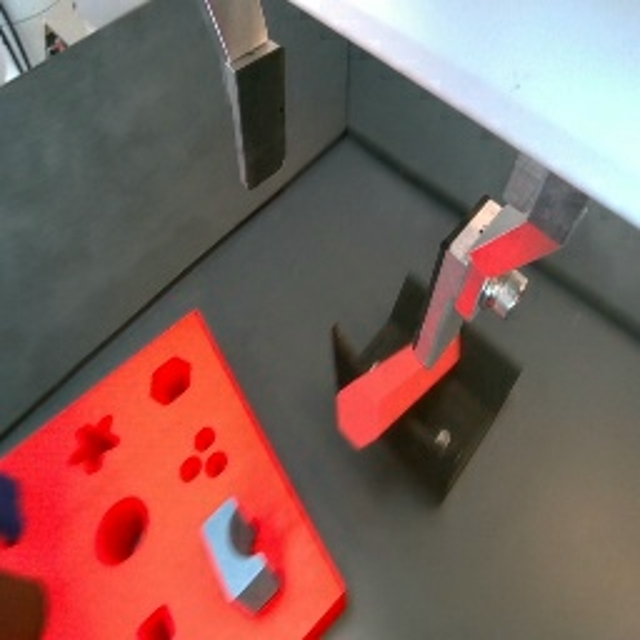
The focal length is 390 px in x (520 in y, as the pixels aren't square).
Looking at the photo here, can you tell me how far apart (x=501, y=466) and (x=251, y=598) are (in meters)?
0.220

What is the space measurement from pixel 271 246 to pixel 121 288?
6.75 inches

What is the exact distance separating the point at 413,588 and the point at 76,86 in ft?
1.575

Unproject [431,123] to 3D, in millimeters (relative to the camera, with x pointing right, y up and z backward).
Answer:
(144, 181, -473)

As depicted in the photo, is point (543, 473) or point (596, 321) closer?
point (543, 473)

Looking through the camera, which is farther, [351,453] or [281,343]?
[281,343]

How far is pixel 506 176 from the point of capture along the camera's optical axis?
424 mm

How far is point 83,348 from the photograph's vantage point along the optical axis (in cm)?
41.6

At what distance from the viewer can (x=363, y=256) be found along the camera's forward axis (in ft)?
1.471

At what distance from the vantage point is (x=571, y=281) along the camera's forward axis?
392mm

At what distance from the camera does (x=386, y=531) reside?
31.4 cm

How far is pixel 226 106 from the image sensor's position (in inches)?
18.57

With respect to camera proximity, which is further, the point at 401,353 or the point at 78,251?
the point at 78,251

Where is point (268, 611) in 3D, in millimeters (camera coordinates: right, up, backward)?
(-28, -141, -253)

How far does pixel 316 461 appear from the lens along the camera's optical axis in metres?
0.346

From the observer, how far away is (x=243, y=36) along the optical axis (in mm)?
125

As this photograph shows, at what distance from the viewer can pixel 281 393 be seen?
0.380 meters

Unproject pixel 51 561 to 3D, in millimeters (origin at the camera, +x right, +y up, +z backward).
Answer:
(-190, -130, -282)

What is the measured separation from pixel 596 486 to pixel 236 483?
28.6 cm

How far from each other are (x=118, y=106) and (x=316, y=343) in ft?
0.950

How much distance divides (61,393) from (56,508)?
0.137 meters

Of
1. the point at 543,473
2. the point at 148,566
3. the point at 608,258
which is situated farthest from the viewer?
the point at 608,258

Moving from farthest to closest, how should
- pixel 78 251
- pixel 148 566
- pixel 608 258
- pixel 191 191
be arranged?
pixel 191 191 > pixel 78 251 > pixel 608 258 > pixel 148 566
